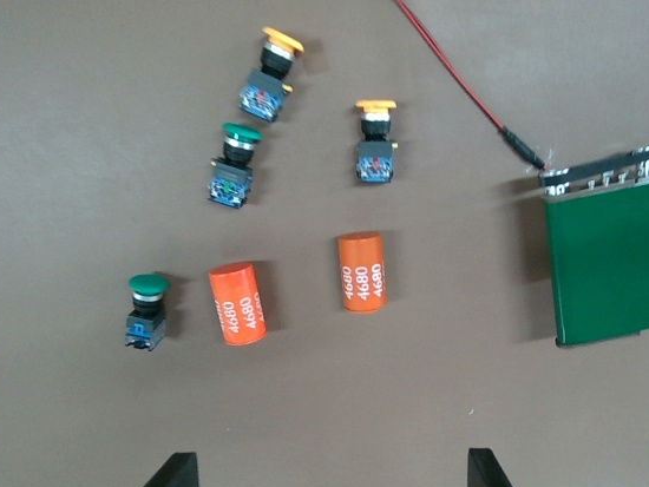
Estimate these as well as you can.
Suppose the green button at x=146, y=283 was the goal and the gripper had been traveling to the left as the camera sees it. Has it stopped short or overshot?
stopped short
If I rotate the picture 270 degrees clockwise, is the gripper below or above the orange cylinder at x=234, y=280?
above
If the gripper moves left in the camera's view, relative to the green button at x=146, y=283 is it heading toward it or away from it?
toward it
